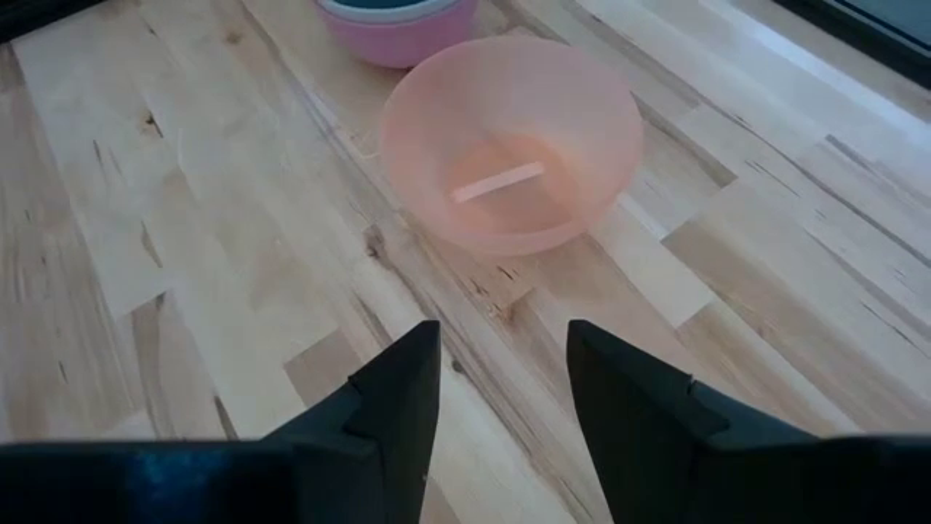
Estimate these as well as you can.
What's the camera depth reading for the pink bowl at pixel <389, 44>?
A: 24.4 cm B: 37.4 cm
B
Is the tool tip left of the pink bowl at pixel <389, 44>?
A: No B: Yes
A
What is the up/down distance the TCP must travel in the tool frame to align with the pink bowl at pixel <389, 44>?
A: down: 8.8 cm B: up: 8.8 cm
B
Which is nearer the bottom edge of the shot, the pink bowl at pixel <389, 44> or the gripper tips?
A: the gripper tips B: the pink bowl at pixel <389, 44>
A
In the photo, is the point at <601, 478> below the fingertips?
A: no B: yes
B
